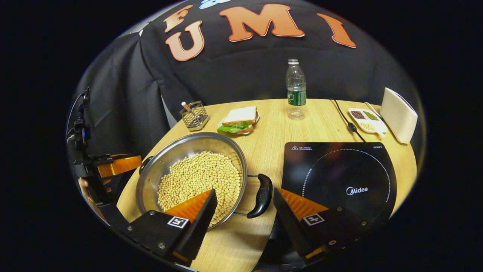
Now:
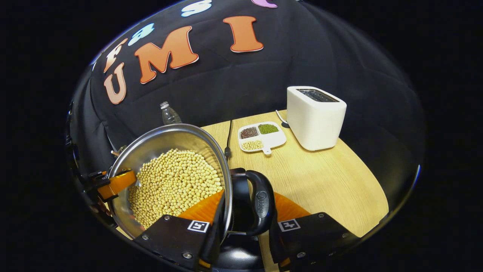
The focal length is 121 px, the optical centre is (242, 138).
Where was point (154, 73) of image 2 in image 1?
[249, 34]
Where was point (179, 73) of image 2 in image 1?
[280, 41]
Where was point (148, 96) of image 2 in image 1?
[235, 56]
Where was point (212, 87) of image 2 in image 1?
[315, 64]
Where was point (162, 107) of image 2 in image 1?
[290, 62]
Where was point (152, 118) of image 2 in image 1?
[235, 80]
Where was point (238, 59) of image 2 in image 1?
[338, 48]
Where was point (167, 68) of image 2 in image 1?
[268, 33]
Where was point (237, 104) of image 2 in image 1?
[334, 87]
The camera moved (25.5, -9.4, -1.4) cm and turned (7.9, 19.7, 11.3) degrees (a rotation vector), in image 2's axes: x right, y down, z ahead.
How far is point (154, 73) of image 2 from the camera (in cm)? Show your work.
Match in image 1: (249, 34)
Lens distortion: too large to triangulate
Depth by eye ≈ 40.0 cm
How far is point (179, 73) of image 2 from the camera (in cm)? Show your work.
Match in image 1: (280, 41)
Lens distortion: too large to triangulate
Depth by eye ≈ 44.6 cm
